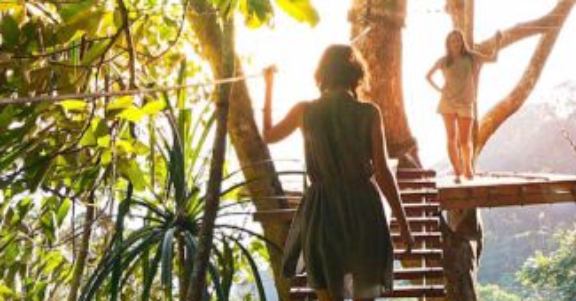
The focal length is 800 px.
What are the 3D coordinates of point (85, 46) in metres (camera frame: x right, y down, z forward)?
(-0.60, -0.31, 2.43)

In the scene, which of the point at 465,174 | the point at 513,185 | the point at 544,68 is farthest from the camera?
the point at 544,68

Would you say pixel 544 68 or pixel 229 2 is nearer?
pixel 229 2

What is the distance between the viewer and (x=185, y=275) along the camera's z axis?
93.3 inches

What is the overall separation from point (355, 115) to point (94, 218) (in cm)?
78

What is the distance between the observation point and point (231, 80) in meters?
1.77

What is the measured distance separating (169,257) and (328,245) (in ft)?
1.45

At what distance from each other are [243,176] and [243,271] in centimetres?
233

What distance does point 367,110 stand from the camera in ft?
7.56

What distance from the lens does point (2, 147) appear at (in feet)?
7.19

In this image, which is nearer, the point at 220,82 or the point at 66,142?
the point at 220,82

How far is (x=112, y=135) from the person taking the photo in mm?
2128

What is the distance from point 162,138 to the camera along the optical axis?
2.52 m

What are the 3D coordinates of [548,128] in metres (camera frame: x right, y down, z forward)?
(11.52, -0.98, 34.74)

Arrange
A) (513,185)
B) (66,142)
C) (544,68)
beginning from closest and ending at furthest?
(66,142) → (513,185) → (544,68)

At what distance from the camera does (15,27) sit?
205 centimetres

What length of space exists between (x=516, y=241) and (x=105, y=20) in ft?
109

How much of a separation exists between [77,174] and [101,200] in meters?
0.15

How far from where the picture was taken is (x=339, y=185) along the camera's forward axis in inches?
91.1

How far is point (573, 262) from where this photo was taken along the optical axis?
58.2 ft

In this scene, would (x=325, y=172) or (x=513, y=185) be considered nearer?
(x=325, y=172)

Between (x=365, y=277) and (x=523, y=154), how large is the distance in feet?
114

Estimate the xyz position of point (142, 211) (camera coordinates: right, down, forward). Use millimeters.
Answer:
(-453, 192, 2551)
